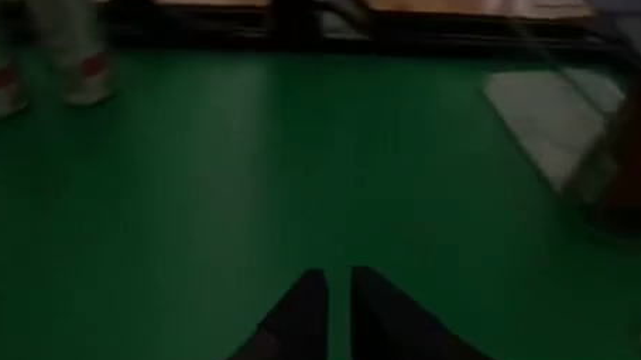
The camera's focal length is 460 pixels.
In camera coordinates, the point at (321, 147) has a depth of 40.3 cm.
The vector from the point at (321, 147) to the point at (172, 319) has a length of 19.8 cm.
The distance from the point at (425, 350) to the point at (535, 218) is 33.6 cm.
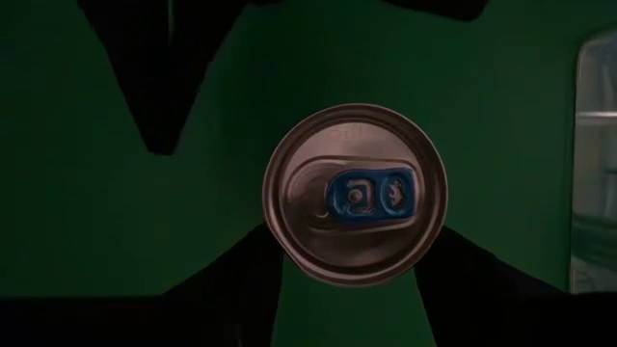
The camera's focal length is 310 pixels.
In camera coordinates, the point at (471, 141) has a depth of 22.5 cm.
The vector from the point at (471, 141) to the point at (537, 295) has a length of 19.1 cm.
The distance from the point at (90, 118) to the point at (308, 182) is 18.0 cm.
